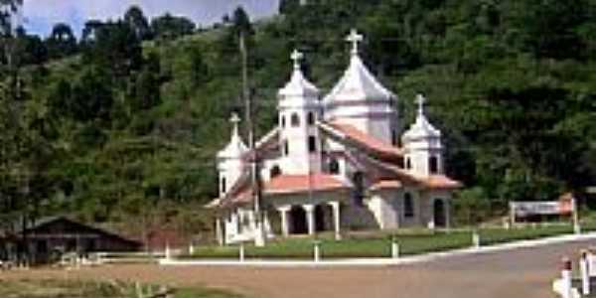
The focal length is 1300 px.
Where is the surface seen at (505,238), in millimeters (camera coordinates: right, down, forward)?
(8243, 3578, 51812)

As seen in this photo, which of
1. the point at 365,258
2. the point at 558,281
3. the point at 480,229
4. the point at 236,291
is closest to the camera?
the point at 558,281

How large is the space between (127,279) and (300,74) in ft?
116

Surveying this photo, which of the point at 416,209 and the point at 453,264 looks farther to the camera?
the point at 416,209

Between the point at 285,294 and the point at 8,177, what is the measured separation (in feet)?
133

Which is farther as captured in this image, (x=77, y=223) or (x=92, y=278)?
(x=77, y=223)

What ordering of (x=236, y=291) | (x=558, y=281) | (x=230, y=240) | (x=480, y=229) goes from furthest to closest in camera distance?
(x=230, y=240)
(x=480, y=229)
(x=236, y=291)
(x=558, y=281)

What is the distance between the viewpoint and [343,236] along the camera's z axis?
65.2 metres

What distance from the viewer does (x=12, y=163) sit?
7206 centimetres

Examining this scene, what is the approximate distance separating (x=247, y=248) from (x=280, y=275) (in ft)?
56.9

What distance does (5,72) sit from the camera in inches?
2881

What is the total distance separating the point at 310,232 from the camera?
239ft

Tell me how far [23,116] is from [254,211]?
14.3 meters

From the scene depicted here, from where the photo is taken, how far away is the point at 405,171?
7919cm

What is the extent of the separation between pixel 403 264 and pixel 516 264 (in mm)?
4449

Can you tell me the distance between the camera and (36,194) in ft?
255

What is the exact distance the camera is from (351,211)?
249ft

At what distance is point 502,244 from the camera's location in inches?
1970

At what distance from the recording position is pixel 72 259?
208 ft

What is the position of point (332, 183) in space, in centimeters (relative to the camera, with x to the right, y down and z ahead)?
(195, 195, 7425)

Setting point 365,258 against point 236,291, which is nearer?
point 236,291

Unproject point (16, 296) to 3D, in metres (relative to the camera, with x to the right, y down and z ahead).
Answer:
(-8.09, 4.24, 37.38)

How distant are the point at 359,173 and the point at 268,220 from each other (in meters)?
6.16
